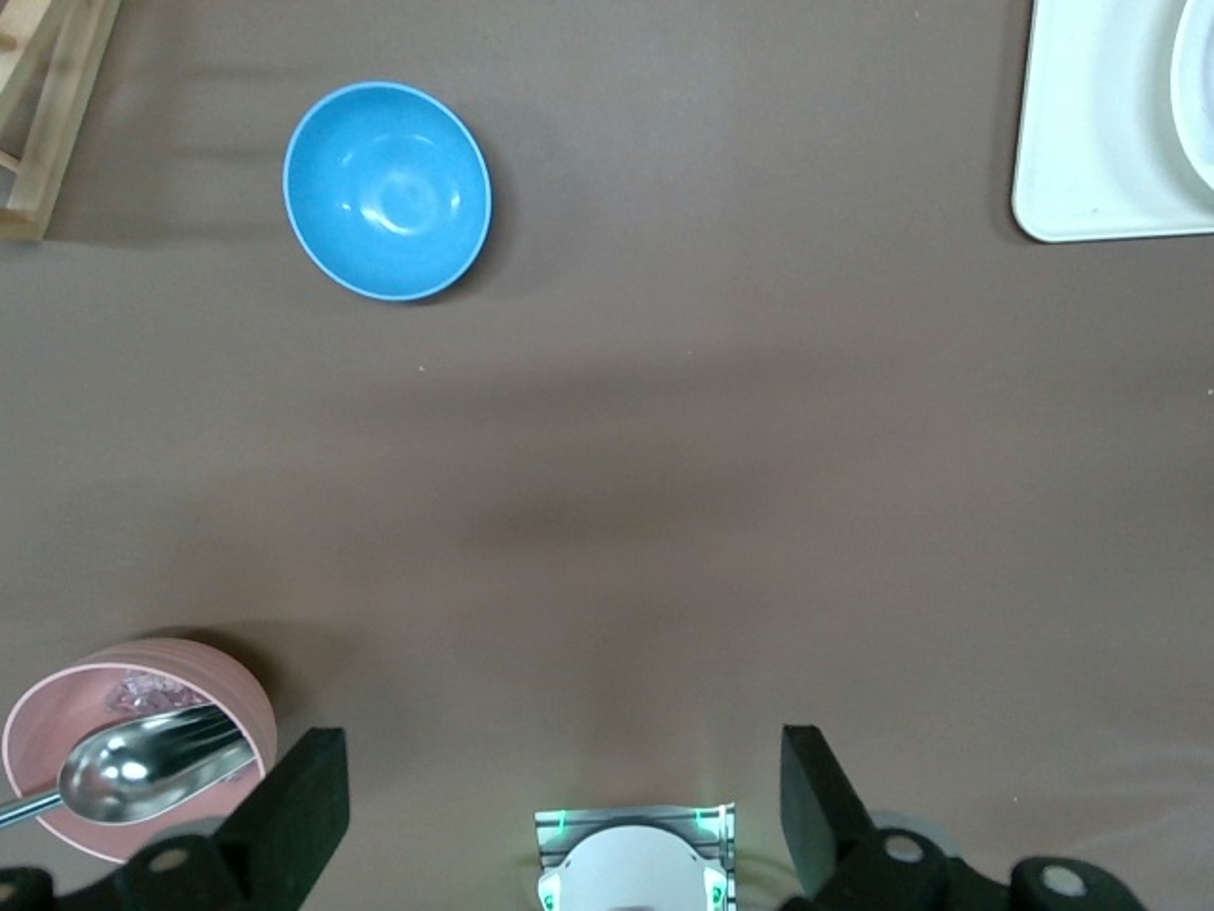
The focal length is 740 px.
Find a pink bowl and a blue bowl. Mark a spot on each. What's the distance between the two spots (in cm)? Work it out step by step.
Pink bowl: pixel (61, 710), depth ≈ 59.5 cm
Blue bowl: pixel (386, 175), depth ≈ 50.3 cm
Difference in the image plane ≈ 49.6 cm
Depth difference = 59.5 - 50.3 = 9.2 cm
Total distance = sqrt(difference in the image plane^2 + depth difference^2) = sqrt(49.6^2 + 9.2^2) = 50.4 cm
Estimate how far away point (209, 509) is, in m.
0.596
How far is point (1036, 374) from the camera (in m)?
0.570
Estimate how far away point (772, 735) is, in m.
0.674
